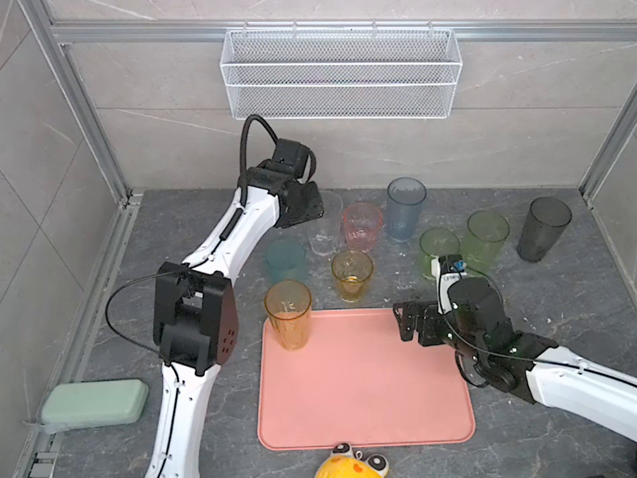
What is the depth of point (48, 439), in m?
0.87
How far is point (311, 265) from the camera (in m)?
1.09
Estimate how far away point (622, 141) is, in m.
1.13
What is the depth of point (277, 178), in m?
0.75
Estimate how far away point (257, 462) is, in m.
0.82
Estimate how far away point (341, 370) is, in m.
0.93
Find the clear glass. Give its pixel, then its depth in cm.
(322, 245), 109.4 cm
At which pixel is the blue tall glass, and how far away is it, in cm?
(405, 200), 103.4 cm
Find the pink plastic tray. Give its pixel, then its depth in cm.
(354, 372), 92.7 cm
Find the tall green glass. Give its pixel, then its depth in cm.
(486, 234), 99.8 cm
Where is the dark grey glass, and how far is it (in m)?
(548, 217), 1.005 m
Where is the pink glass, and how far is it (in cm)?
(362, 222), 110.9 cm
